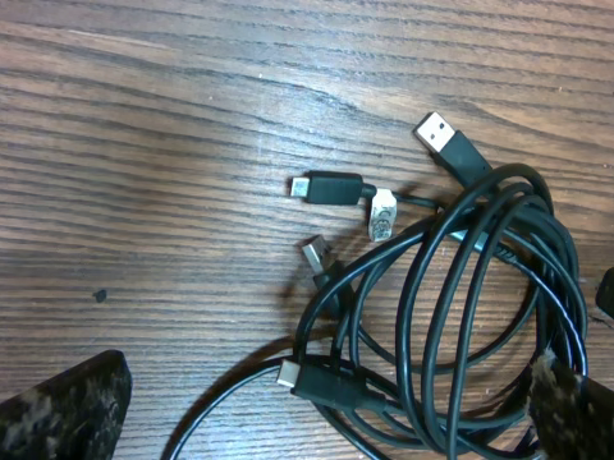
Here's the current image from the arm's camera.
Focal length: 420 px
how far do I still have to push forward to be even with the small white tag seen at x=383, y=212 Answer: 8.2cm.
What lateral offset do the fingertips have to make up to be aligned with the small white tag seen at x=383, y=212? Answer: Right: 1.9cm.
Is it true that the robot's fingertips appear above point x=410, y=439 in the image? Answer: Yes.
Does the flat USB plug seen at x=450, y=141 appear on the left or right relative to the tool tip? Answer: Right.
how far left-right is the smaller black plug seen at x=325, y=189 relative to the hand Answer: Left: 0.3cm.
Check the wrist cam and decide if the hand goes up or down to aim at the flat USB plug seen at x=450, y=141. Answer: Up.
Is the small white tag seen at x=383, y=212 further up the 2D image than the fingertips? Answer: Yes.
